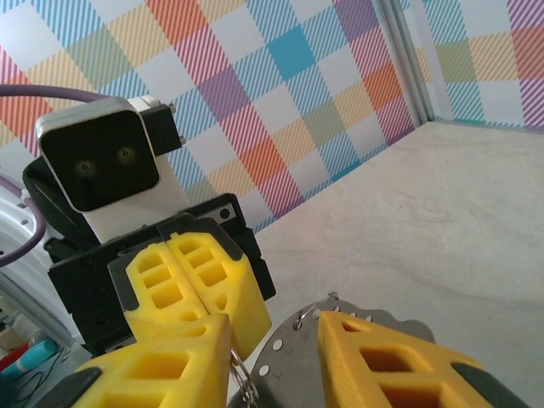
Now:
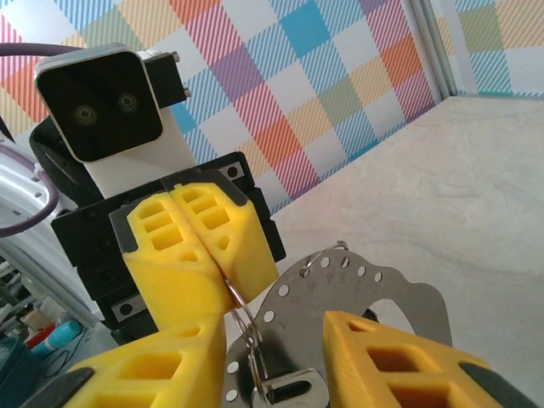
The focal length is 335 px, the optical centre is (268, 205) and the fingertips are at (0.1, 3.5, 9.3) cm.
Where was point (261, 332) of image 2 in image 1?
[256, 387]
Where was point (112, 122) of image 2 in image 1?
[111, 174]
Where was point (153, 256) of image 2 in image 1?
[154, 315]
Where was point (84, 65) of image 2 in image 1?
[86, 125]
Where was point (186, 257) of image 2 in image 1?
[186, 317]
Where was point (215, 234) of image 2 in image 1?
[213, 291]
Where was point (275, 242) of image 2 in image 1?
[265, 280]
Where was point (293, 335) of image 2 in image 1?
[287, 384]
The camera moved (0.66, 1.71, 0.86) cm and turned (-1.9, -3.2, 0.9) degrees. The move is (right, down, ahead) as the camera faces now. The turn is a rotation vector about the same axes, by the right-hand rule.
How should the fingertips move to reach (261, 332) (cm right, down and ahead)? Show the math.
Match in image 1: (256, 387)
Lens distortion: small
Without the rotation = (256, 387) rotated by (1.9, 3.2, -0.9) degrees = (277, 373)
Parallax in y = 373 - 332 = 41 px
Pixels from centre = 373 - 205 = 168 px
Depth = (focal length · move down - pixels from centre · move ahead) / parallax = (335 · 1.71 - 168 · 0.86) / 41 = (572.85 - 144.48) / 41 = 428.37 / 41 = 10.4 cm
Right of the camera = (x - centre x) · depth / focal length = (261 - 268) · 10.4 / 335 = -0.2 cm
Down from the camera = (y - centre y) · depth / focal length = (332 - 205) · 10.4 / 335 = 3.9 cm
From the fingertips = (right, down, depth) - fingertips = (-0.2, 3.9, 10.4) - (0.1, 3.5, 9.3) = (-0.3, 0.4, 1.1) cm
Between the fingers? maybe
